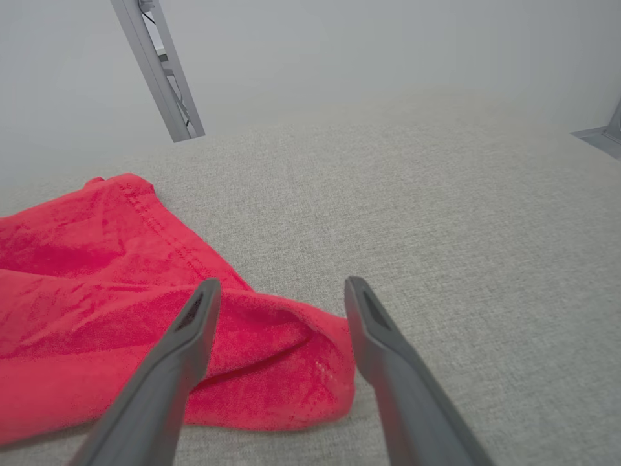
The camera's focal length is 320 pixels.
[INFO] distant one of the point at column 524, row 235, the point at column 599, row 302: The point at column 524, row 235.
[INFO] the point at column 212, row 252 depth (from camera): 17.8 cm.
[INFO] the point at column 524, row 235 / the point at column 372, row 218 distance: 7.9 cm.
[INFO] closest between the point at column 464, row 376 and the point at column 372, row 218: The point at column 464, row 376.
